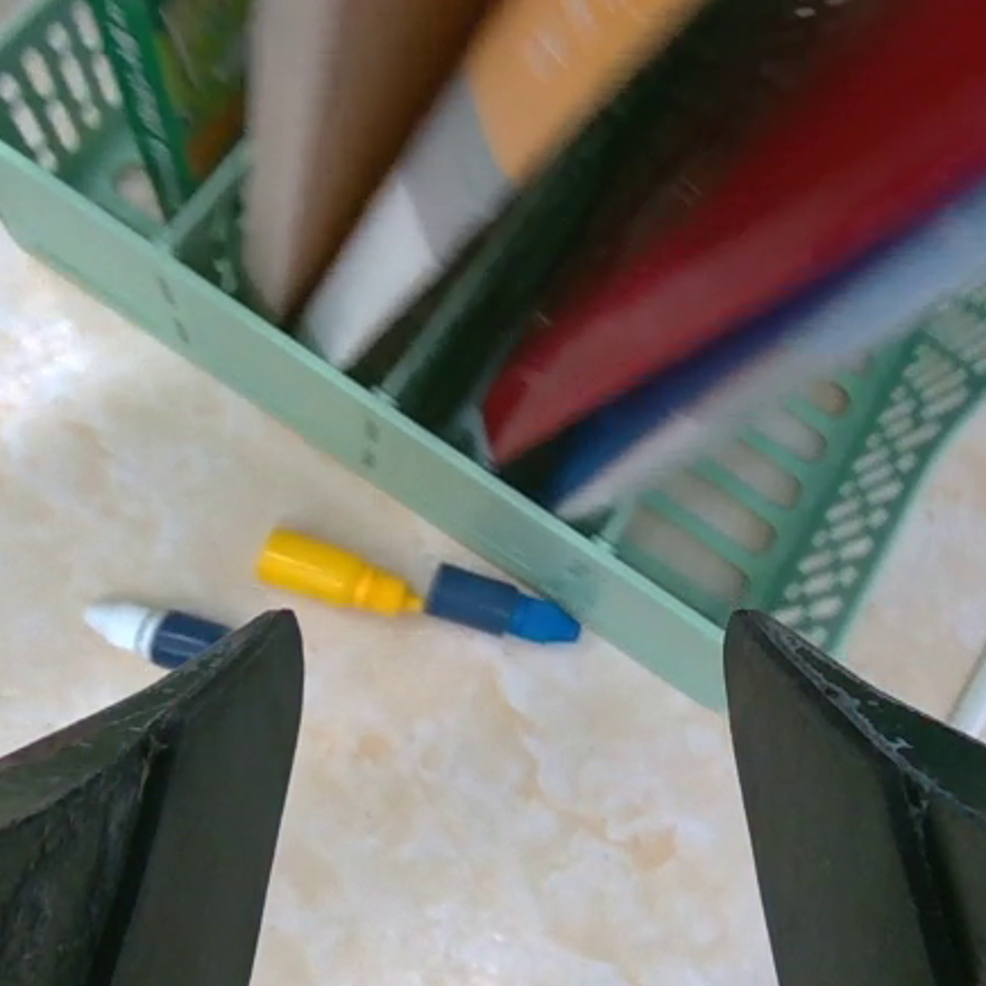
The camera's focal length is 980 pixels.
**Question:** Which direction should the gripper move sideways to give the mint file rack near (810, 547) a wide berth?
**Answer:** Left

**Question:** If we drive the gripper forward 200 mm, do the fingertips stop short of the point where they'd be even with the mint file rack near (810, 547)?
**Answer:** No

